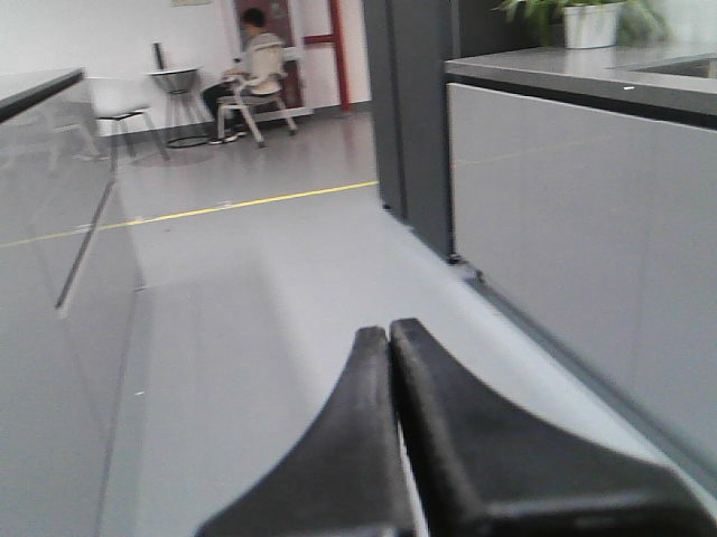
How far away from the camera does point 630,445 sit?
125.9 centimetres

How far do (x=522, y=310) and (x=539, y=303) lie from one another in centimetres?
11.4

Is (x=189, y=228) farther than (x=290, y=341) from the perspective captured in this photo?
Yes

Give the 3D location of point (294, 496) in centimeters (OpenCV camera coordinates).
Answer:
(-0.5, 2.6, 5.7)

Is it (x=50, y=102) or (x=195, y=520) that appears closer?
(x=195, y=520)

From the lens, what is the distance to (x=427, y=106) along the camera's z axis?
2118 mm

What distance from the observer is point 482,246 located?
74.29 inches

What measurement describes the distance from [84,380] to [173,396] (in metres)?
0.339

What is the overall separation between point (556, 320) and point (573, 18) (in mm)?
955

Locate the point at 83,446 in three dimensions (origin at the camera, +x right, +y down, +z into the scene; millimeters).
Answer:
(-509, 395, 1088)

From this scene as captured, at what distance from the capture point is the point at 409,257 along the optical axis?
7.441 feet

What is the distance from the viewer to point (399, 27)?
2.228 metres

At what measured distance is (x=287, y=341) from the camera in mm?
1755

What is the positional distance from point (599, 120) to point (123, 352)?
145.7 cm

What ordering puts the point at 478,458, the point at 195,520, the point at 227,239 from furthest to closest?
the point at 227,239, the point at 195,520, the point at 478,458

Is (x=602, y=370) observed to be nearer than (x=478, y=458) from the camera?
No

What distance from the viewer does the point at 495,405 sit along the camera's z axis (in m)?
0.078

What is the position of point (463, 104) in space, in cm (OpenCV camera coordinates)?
(38.4, -45.4, 180.4)

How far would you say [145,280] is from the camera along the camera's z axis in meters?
2.290

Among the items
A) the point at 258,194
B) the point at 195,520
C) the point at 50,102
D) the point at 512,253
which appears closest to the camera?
the point at 195,520

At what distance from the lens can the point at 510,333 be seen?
67.49 inches

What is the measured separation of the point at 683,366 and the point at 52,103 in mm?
1565

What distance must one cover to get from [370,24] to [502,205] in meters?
1.272
